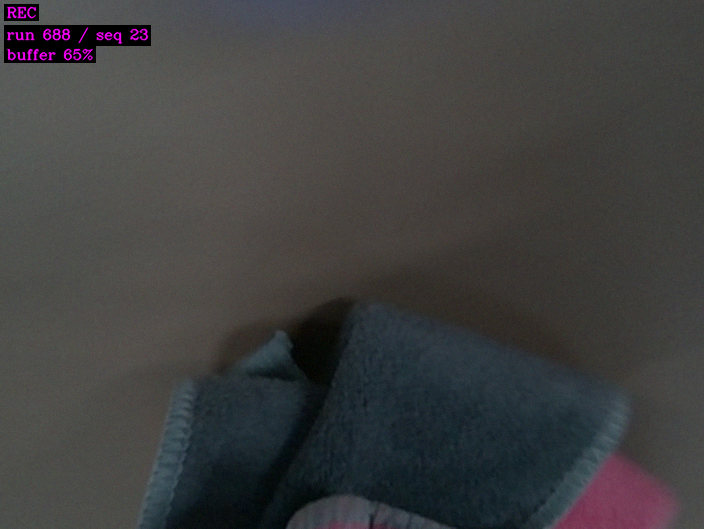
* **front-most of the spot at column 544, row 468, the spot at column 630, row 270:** The spot at column 544, row 468.
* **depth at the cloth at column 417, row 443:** 16.6 cm.
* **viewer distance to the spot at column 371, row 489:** 16.1 cm.
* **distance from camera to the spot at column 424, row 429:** 16.7 cm.
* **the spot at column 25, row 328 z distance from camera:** 18.2 cm.
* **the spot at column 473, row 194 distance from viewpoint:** 17.9 cm.
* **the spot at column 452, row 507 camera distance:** 16.3 cm.
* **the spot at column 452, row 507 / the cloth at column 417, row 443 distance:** 1.8 cm.
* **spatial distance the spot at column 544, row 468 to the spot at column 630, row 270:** 6.5 cm.
